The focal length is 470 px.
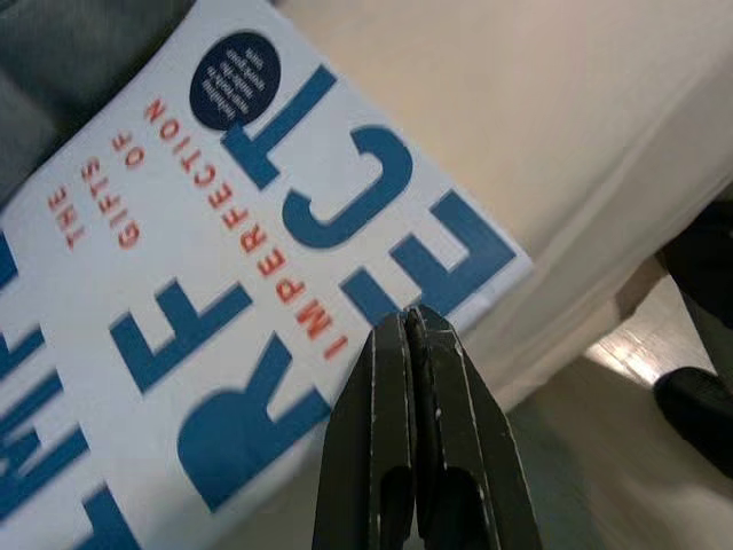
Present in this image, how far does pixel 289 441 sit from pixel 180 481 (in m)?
0.029

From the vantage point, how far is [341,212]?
0.129 metres

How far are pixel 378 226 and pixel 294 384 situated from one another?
0.151ft

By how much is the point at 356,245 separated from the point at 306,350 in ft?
0.100

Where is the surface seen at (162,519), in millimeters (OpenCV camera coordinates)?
(-49, 58, 111)

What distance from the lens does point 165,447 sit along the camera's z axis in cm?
11.7

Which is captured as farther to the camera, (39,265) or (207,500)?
(39,265)

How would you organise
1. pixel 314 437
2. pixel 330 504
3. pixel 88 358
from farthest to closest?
pixel 88 358 > pixel 314 437 > pixel 330 504

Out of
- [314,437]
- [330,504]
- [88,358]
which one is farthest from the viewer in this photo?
[88,358]

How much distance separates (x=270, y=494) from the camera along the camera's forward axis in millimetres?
110

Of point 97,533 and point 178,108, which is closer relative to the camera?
point 97,533

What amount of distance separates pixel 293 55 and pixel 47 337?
0.376 feet

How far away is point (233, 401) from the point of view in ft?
0.381

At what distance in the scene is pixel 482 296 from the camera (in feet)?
0.362

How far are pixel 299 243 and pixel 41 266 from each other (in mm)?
90

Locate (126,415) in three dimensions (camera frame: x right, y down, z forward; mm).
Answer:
(-65, 37, 124)

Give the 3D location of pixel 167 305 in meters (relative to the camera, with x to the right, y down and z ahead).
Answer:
(-0.057, 0.008, 0.132)

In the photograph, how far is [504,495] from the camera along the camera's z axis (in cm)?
6.3

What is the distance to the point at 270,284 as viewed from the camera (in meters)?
0.127

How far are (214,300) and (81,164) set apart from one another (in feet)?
0.261

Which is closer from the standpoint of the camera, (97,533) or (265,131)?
(97,533)

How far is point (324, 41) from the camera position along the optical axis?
144 millimetres

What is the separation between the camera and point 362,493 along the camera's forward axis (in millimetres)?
64
